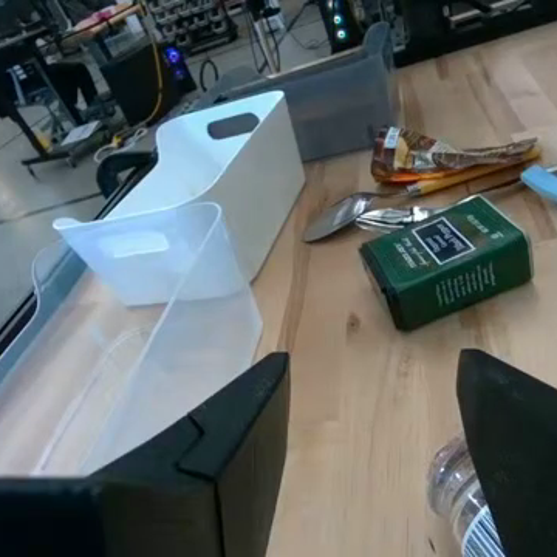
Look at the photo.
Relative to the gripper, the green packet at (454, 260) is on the right.
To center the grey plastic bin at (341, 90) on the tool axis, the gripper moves 1 mm to the left and 65 mm up.
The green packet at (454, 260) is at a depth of 265 mm.
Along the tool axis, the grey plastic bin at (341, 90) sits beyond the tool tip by 399 mm.
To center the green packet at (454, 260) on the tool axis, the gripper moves 55 mm to the right and 24 mm down.
